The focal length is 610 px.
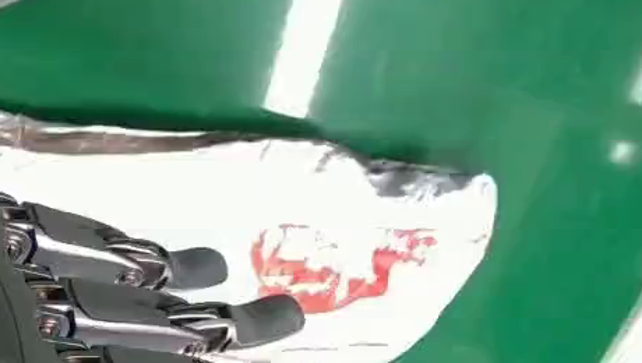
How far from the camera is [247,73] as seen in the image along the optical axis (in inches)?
12.84

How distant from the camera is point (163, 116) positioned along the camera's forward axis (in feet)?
1.031

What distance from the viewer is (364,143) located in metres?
0.394

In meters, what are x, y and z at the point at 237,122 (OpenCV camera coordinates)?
(-0.047, -0.033, 0.339)

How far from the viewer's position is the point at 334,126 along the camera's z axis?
37.5 centimetres

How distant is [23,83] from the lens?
0.888 ft

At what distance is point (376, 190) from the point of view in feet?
1.309

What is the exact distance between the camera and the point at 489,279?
0.551 m

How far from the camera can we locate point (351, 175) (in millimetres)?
382

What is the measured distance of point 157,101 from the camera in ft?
1.012
